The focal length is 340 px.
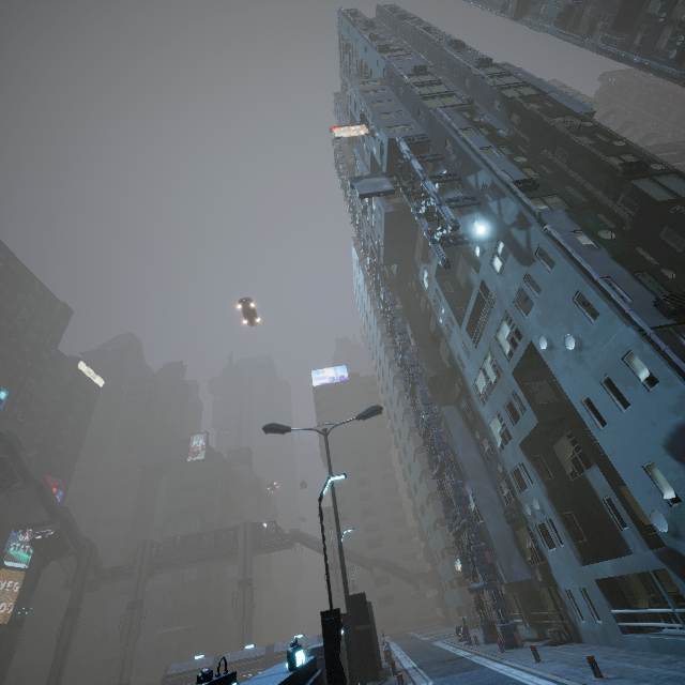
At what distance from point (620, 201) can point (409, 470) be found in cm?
4674

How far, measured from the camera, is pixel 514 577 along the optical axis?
2081cm

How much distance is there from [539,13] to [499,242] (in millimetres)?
49810

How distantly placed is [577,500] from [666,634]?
574cm

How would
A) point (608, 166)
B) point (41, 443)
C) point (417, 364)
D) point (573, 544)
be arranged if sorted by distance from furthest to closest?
point (41, 443), point (417, 364), point (608, 166), point (573, 544)

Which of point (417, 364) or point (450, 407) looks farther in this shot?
point (417, 364)

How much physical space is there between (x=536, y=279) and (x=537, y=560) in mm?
16373

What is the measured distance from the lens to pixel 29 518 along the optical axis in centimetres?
4822

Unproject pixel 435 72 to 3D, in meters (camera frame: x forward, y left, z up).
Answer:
(35.22, -9.52, 27.79)

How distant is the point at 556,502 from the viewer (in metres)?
17.8

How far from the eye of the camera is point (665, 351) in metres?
10.5

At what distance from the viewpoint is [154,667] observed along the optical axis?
5728 cm

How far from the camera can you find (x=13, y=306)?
63656mm

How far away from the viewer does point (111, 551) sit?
3009 inches

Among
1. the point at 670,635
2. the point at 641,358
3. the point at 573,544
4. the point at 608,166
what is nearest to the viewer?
the point at 641,358

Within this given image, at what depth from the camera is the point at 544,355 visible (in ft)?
53.1

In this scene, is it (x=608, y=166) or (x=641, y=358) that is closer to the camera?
(x=641, y=358)

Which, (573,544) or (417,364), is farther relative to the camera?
(417,364)

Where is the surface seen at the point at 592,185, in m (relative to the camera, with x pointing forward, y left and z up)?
(19.11, -13.94, 8.75)

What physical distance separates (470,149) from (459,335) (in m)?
12.3

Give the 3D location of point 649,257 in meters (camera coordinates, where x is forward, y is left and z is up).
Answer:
(15.91, -14.25, 3.95)

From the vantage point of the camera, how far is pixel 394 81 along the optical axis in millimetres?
31375

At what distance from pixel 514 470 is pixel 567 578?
219 inches
